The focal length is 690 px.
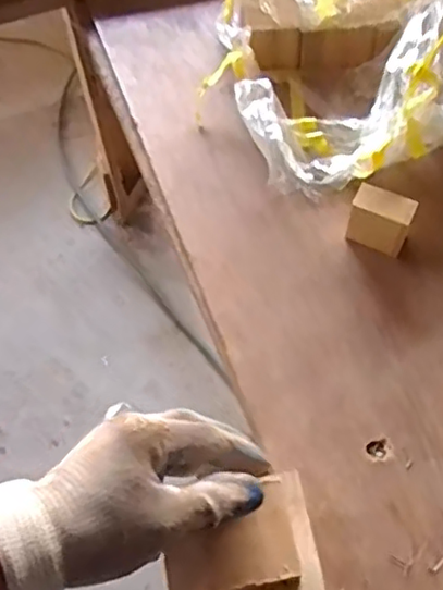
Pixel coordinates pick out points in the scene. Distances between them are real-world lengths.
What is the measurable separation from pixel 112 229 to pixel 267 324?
0.98 meters

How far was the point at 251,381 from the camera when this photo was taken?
2.097ft

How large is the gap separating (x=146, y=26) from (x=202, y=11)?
0.245ft

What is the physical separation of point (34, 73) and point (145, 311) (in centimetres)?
91.0

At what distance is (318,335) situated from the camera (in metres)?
0.67

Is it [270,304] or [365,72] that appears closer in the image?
[270,304]

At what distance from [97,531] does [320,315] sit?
0.37m

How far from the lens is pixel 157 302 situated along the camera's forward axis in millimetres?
1464

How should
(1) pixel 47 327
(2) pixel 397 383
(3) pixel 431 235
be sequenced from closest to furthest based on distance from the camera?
(2) pixel 397 383 → (3) pixel 431 235 → (1) pixel 47 327

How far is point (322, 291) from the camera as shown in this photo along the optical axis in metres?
0.70

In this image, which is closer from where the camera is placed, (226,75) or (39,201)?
(226,75)

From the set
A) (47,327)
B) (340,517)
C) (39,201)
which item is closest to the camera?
(340,517)

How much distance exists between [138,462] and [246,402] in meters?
0.25

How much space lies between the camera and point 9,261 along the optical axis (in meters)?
1.59

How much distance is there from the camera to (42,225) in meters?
1.61

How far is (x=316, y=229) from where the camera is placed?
28.78 inches

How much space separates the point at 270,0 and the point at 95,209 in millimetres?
887

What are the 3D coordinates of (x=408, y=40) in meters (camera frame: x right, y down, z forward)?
(0.191, -0.259, 0.695)

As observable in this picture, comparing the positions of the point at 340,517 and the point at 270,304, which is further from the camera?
the point at 270,304

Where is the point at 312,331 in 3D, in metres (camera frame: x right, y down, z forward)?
(0.090, 0.036, 0.675)

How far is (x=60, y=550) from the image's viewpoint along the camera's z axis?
36.0 centimetres

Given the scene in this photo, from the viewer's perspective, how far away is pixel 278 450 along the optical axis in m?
0.61

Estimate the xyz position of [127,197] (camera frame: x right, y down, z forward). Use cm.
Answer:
(-20.6, -21.5, 153.5)
